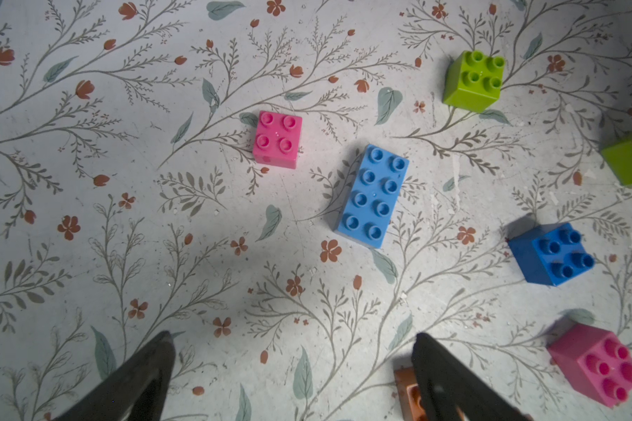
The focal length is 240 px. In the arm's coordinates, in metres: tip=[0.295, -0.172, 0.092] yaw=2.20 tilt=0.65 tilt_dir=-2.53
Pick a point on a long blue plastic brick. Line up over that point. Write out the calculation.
Long blue plastic brick: at (372, 196)
Spot straight below the gripper: (296, 306)
Gap right in the image ≈ 0.052 m
Gap up in the image ≈ 0.071 m
Image right, in the arm's axes = (cos(yaw), sin(yaw)) = (cos(2.20), sin(2.20)) = (-0.589, 0.808)
Image up, in the arm's axes = (-sin(yaw), cos(yaw)) = (-0.808, -0.589)
Move = gap right * image right + gap up * image up = 0.052 * (-0.589, 0.808) + 0.071 * (-0.808, -0.589) = (-0.088, 0.000) m
Target = tip + move = (0.295, -0.172) + (-0.088, 0.000) = (0.207, -0.172) m
Distance to move = sqrt((-0.088)^2 + 0.000^2) = 0.088 m
Lined up before moving (within 0.02 m)? 0.088 >= 0.02, so no
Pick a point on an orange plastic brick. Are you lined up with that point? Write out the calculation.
Orange plastic brick: at (407, 387)
Spot straight below the gripper: (296, 306)
Gap right in the image ≈ 0.070 m
Gap up in the image ≈ -0.043 m
Image right, in the arm's axes = (cos(yaw), sin(yaw)) = (cos(2.20), sin(2.20)) = (-0.589, 0.808)
Image up, in the arm's axes = (-sin(yaw), cos(yaw)) = (-0.808, -0.589)
Move = gap right * image right + gap up * image up = 0.070 * (-0.589, 0.808) + (-0.043) * (-0.808, -0.589) = (-0.006, 0.082) m
Target = tip + move = (0.295, -0.172) + (-0.006, 0.082) = (0.289, -0.090) m
Distance to move = sqrt((-0.006)^2 + 0.082^2) = 0.082 m
Lined up (within 0.02 m)? 0.082 >= 0.02, so no
